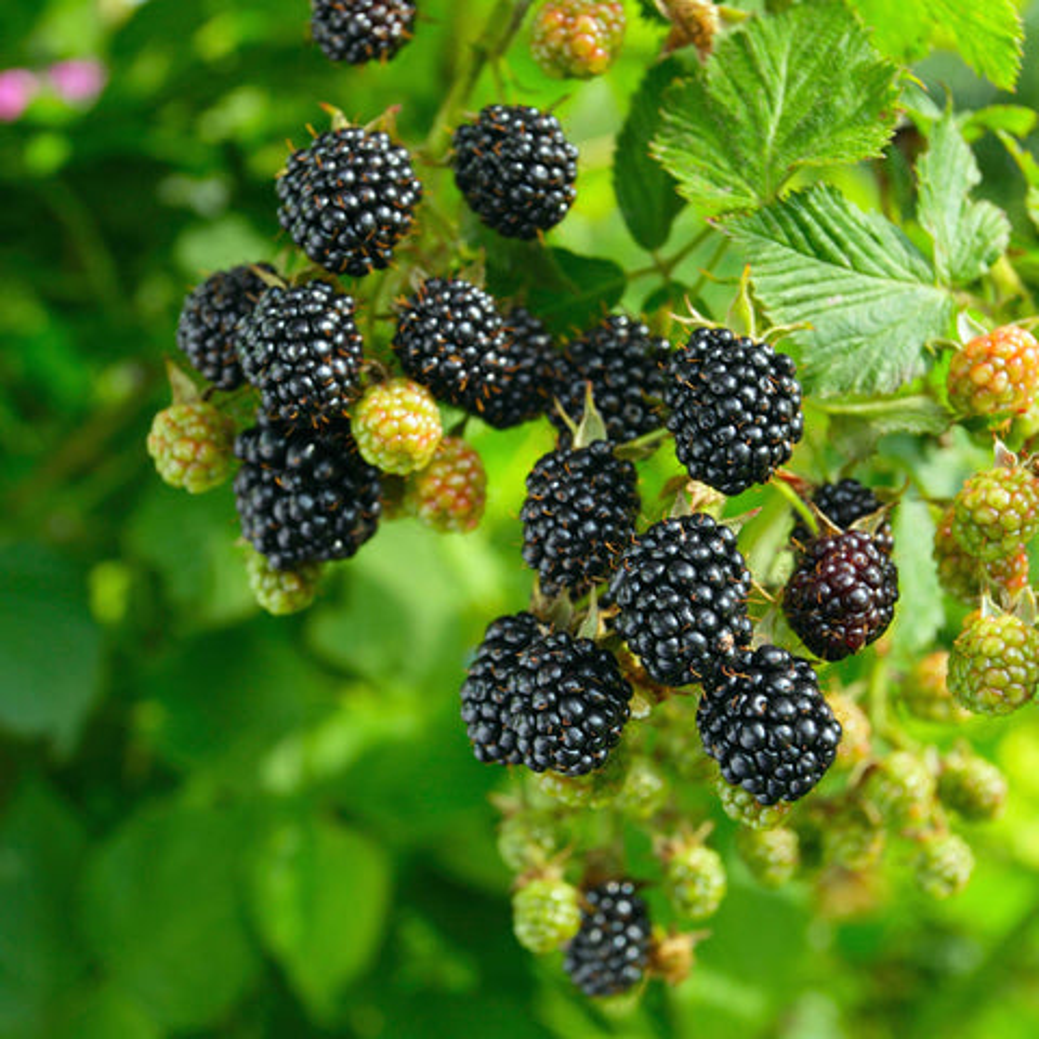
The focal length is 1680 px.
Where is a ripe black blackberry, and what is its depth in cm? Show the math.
Position in the image: (682, 598)
Edge pixels: (682, 685), (685, 516)
Size in the image = sqrt((685 - 682)**2 + (685 - 516)**2) = 169 px
Actual size ~ 2.3 cm
Depth = focal length * actual size / size in the image = 1680 * 2.3 / 169 = 22.9 cm
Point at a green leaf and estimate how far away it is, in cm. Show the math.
Position in the image: (845, 291)
Edge pixels: (769, 206), (918, 373)
Size in the image = sqrt((918 - 769)**2 + (373 - 206)**2) = 224 px
Actual size ~ 3.5 cm
Depth = focal length * actual size / size in the image = 1680 * 3.5 / 224 = 26.2 cm
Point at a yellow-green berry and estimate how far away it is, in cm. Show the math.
Position in the image: (449, 488)
Edge pixels: (436, 529), (464, 442)
Size in the image = sqrt((464 - 436)**2 + (529 - 442)**2) = 91 px
Actual size ~ 1.4 cm
Depth = focal length * actual size / size in the image = 1680 * 1.4 / 91 = 25.8 cm
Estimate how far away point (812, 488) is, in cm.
26.3
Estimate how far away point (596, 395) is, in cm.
25.7
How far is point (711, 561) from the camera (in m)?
0.230
